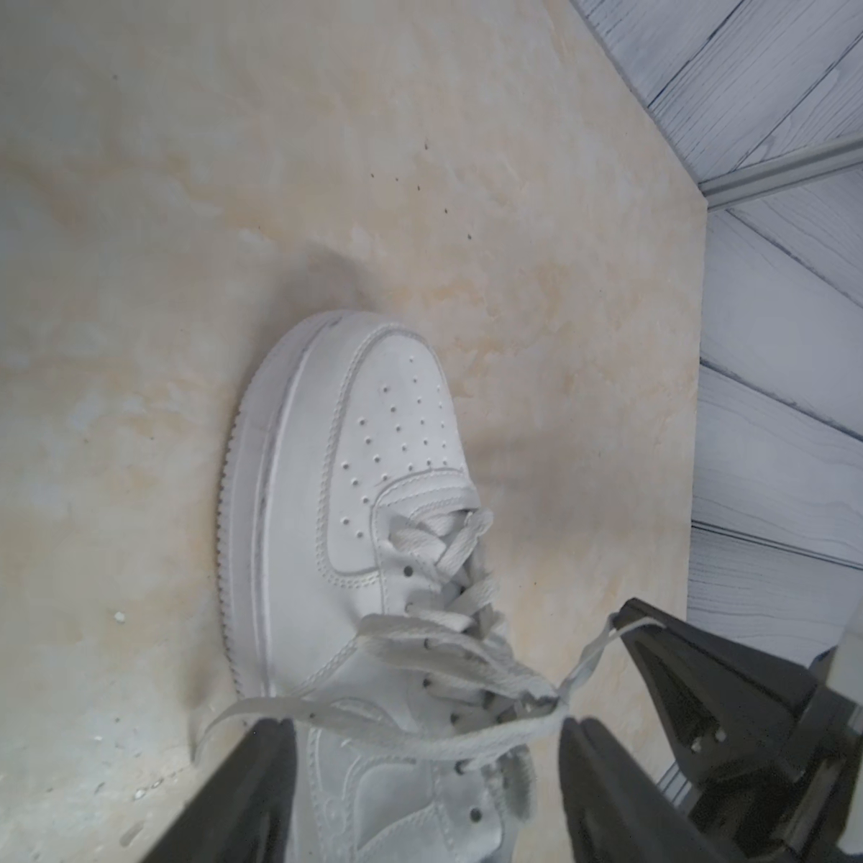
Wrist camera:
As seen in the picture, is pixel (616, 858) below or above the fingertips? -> below
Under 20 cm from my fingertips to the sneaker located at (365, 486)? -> yes
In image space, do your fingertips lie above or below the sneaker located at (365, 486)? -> below
